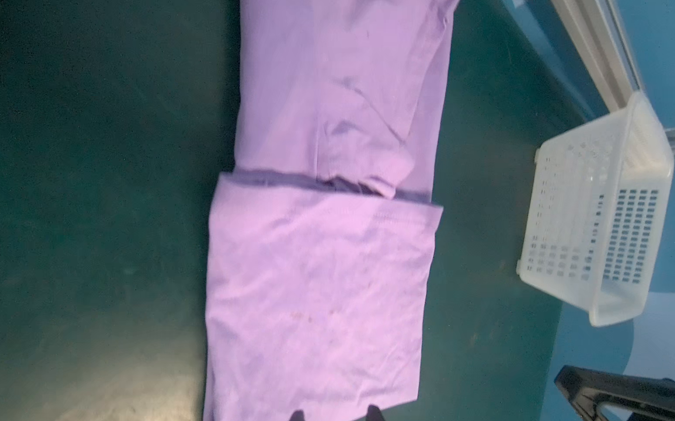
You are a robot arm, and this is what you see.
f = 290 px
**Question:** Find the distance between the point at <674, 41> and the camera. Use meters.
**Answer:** Roughly 0.361 m.

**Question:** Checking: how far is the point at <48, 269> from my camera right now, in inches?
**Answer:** Roughly 5.6 in.

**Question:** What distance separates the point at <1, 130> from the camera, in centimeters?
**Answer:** Roughly 13.4 cm.

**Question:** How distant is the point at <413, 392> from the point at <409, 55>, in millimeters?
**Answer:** Roughly 302 mm.

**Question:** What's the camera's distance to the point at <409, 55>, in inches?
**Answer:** Roughly 10.3 in.

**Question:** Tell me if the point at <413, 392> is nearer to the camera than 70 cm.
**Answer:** Yes.

